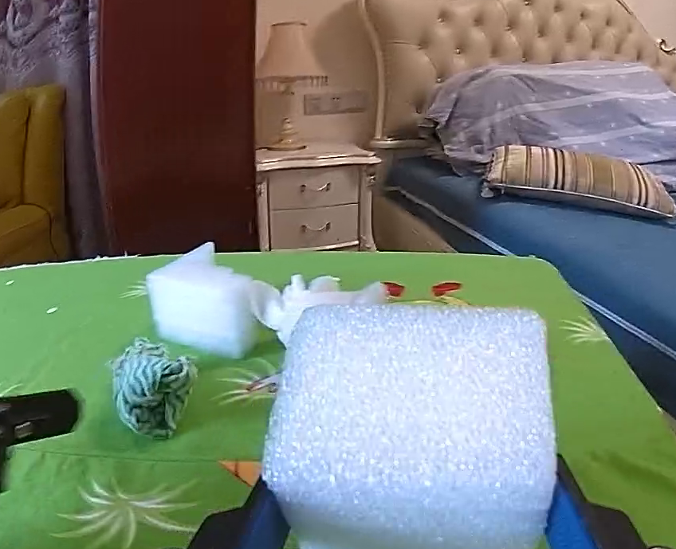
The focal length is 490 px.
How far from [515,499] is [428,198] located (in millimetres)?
1595

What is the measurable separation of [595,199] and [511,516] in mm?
1284

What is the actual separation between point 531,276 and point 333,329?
0.359m

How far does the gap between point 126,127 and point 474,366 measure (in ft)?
2.656

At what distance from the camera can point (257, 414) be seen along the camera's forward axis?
0.879 ft

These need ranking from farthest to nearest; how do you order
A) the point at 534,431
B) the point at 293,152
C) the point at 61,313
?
the point at 293,152 → the point at 61,313 → the point at 534,431

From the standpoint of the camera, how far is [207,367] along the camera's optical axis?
1.033 feet

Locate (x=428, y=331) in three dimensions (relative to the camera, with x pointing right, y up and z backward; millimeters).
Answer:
(23, -15, -125)

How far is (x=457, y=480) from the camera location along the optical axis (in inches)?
3.66

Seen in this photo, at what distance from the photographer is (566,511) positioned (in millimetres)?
82

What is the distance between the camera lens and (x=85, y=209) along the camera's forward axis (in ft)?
5.741

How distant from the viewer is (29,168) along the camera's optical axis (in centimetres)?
144.3

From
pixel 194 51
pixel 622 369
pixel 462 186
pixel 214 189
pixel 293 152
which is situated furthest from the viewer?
pixel 293 152

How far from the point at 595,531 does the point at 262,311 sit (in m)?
0.262

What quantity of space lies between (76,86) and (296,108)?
0.908 metres

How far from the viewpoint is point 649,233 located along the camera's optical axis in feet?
3.402

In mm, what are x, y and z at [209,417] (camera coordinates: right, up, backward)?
(-76, -79, -268)

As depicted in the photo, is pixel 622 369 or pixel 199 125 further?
pixel 199 125

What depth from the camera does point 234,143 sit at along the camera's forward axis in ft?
2.684

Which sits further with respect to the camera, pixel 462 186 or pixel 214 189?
pixel 462 186

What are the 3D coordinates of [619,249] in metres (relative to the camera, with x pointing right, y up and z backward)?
(0.583, 0.068, -0.912)

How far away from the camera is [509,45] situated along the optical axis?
1.919 m

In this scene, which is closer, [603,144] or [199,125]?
[199,125]
